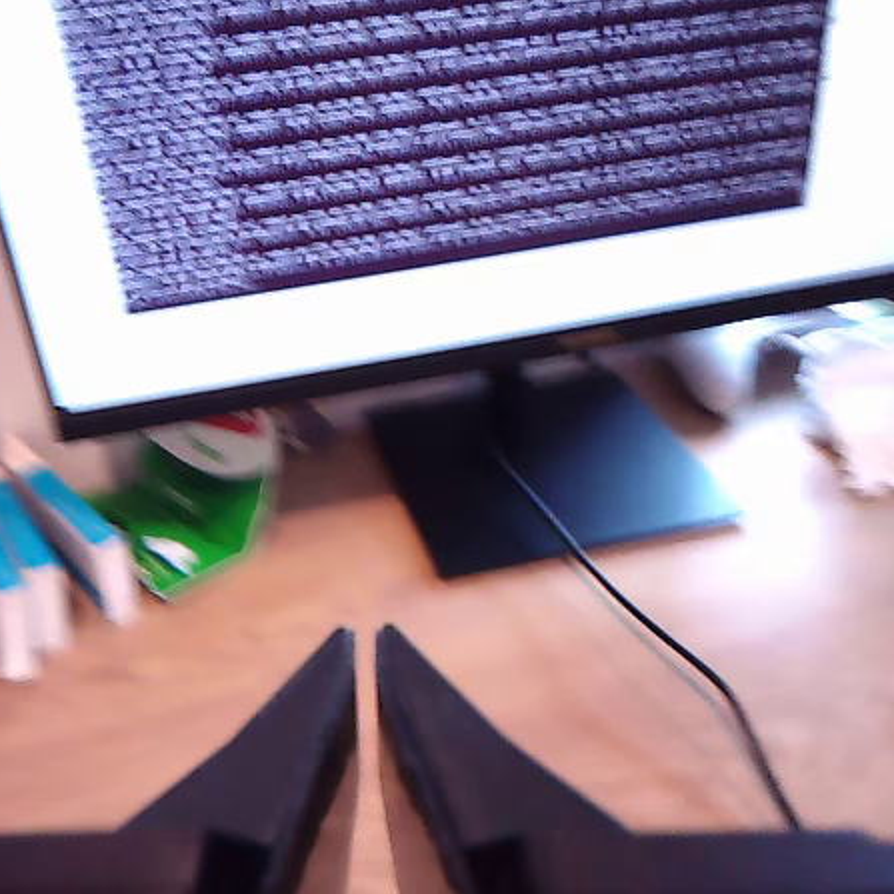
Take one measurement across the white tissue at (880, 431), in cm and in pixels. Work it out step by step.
Actual span ≈ 11.2 cm
Endpoints: (878, 321), (882, 493)
Span in the image = √((882 − 878)² + (493 − 321)²) = 172 px
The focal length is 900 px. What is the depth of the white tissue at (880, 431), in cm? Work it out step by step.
Distance from the camera = focal length × actual span / span in the image = 900 × 11.2 / 172 = 58.6 cm
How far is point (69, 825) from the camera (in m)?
0.40
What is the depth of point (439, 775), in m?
0.09
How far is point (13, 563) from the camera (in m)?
0.46
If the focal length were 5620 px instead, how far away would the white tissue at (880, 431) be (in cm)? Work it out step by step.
Distance from the camera = focal length × actual span / span in the image = 5620 × 11.2 / 172 = 366.0 cm
